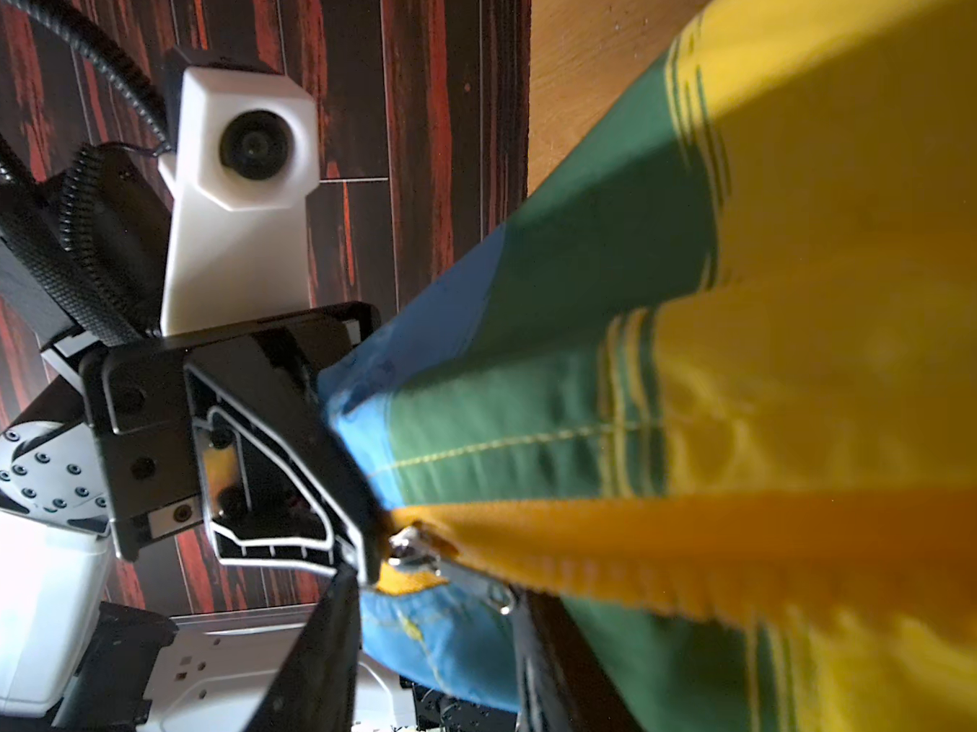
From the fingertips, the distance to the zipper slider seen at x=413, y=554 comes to 0.7 centimetres.
